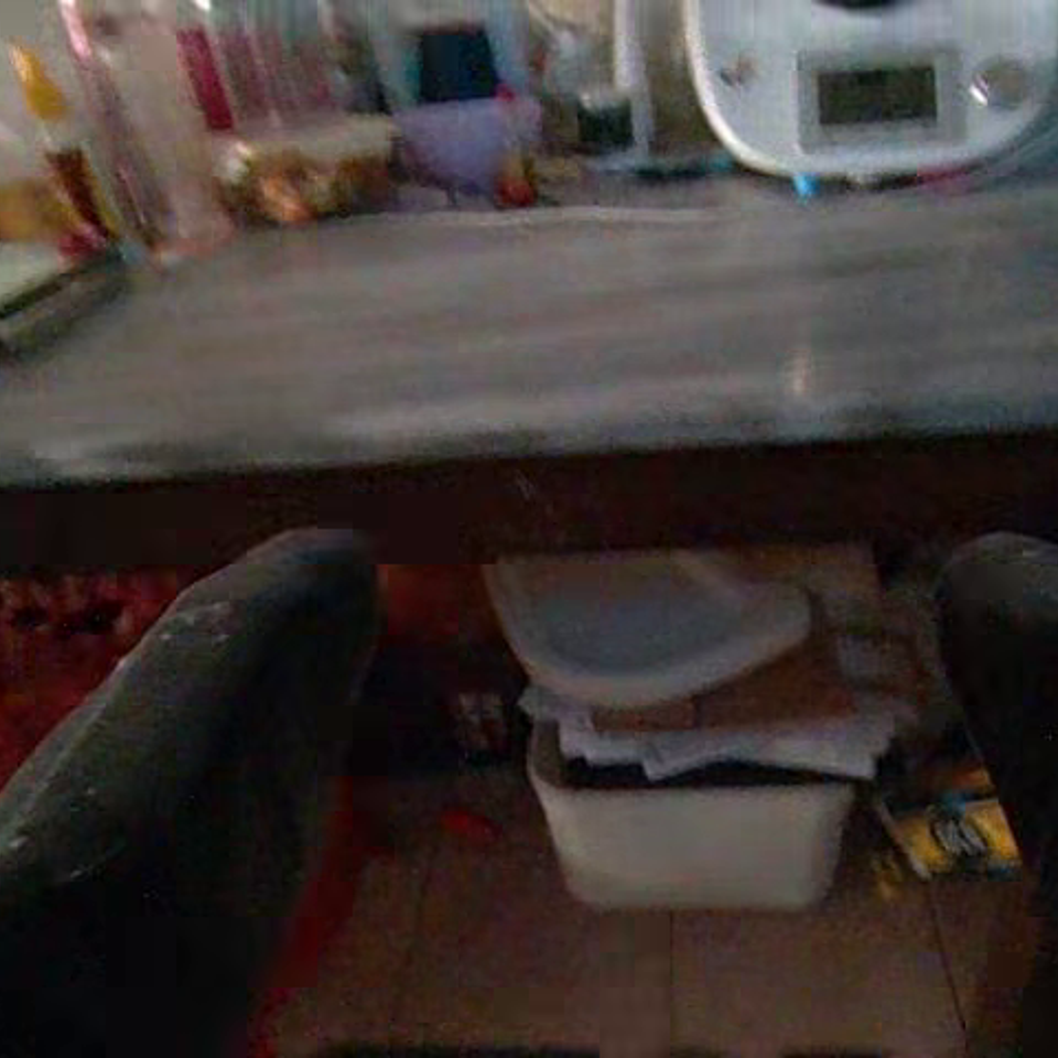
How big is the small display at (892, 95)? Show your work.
Actual span ≈ 8.7 cm
Edge pixels: (819, 99), (935, 94)
Apparent span = √((935 − 819)² + (99 − 94)²) = 116 px
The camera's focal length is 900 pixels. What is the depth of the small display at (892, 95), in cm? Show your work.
Depth = focal length × actual span ÷ apparent span = 900 × 8.7 ÷ 116 = 67.5 cm
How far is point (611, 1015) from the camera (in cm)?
88.1
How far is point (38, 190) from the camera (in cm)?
69.1
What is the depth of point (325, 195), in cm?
74.2
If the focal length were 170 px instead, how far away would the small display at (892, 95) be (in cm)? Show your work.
Depth = focal length × actual span ÷ apparent span = 170 × 8.7 ÷ 116 = 12.7 cm
